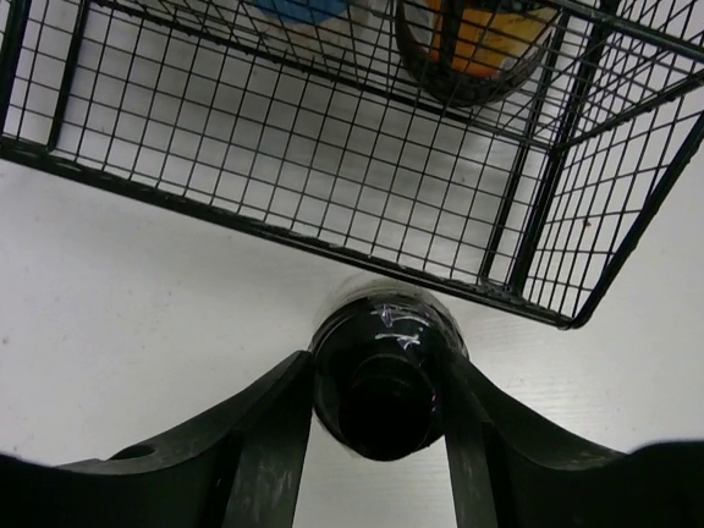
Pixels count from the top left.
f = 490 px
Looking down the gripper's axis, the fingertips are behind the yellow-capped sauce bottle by 94 millimeters.
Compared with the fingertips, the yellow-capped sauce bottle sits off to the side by 33 millimeters right.
